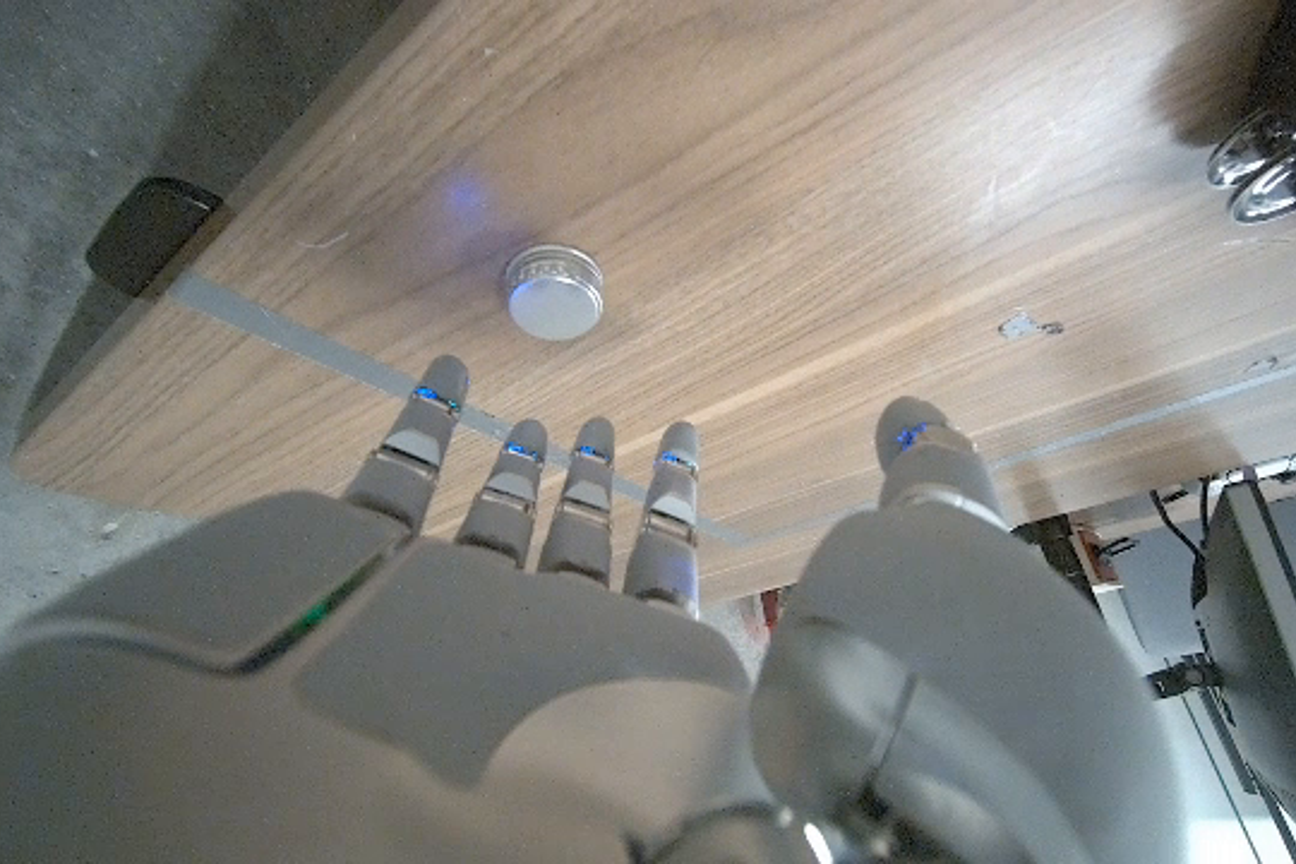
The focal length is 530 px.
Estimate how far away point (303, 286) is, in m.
0.200
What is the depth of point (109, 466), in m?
0.287
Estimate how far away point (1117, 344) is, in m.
0.308
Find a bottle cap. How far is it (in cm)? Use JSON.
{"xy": [553, 298], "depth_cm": 20.2}
